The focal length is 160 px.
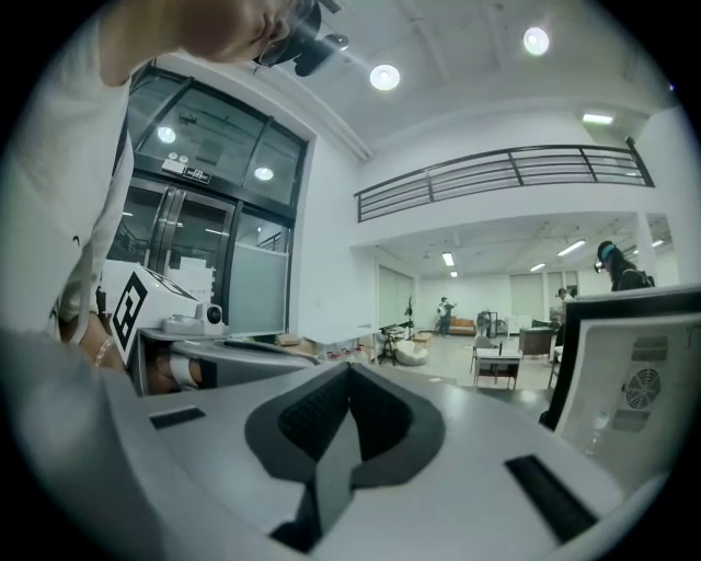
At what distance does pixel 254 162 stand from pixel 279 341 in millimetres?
2696

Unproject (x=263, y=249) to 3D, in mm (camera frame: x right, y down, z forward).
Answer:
(-1353, -492, 2214)

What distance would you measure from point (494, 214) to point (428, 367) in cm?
328.5

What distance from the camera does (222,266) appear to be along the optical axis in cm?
172.1

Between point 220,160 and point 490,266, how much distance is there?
24.649 feet

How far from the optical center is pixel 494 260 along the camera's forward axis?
4185 mm

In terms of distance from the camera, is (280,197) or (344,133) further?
(344,133)

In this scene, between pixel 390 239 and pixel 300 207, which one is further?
pixel 390 239

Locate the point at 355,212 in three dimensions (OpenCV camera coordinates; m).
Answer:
(0.003, -1.598, 3.546)

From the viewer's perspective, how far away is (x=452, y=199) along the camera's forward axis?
2.181 m

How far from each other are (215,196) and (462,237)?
4287 millimetres

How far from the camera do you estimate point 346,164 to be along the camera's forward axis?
132.30 inches

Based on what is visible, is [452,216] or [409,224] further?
[409,224]

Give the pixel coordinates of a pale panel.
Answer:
(642, 384)

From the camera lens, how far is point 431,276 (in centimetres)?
676.9

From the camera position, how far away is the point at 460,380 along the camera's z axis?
8.194 ft

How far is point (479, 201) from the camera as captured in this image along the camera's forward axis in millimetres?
1938

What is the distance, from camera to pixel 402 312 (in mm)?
5823
